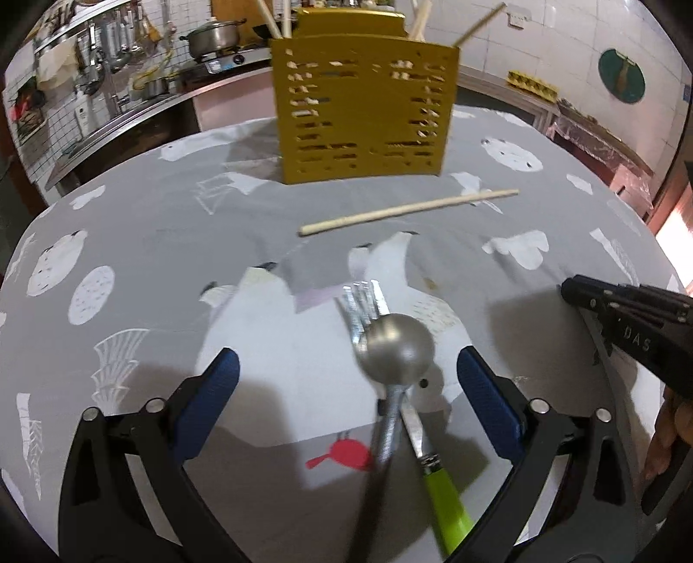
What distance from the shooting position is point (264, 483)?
0.089 meters

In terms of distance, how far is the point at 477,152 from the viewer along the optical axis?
0.281 metres

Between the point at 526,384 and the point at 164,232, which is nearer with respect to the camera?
the point at 526,384

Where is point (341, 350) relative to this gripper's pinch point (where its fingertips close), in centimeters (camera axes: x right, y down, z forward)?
(-0.2, 0.3, 0.3)

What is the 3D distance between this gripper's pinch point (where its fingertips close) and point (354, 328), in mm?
14

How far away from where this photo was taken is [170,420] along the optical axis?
0.059 metres

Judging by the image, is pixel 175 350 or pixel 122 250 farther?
pixel 122 250

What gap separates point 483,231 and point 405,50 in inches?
6.16

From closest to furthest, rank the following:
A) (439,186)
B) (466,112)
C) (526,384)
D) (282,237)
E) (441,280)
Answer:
(526,384) < (441,280) < (282,237) < (439,186) < (466,112)

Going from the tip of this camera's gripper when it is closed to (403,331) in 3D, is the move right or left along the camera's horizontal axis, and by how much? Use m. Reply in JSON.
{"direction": "right", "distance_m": 0.029}

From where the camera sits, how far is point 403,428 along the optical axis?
0.108 meters

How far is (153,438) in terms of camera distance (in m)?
0.048

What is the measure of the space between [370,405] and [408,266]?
8.9 cm

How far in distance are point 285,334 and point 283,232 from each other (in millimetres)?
79

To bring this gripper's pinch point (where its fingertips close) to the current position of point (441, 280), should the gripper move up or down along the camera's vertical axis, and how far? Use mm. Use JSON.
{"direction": "up", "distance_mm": 32}

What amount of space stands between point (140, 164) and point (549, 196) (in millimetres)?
532

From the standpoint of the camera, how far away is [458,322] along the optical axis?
142 millimetres

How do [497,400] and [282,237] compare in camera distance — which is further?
[282,237]

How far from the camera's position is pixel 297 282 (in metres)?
0.160

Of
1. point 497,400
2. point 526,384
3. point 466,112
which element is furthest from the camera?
point 466,112

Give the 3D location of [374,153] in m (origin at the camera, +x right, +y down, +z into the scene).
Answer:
(0.025, -0.108, 0.217)

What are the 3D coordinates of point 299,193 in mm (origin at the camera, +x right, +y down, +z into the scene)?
(-40, -69, 215)

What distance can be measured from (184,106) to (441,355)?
112.3 centimetres

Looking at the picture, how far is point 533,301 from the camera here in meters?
0.151

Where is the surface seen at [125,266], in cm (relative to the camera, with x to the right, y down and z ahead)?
(-18.1, -0.8, 16.5)

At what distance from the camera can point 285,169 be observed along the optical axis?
0.704 feet

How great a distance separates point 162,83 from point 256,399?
1.453 meters
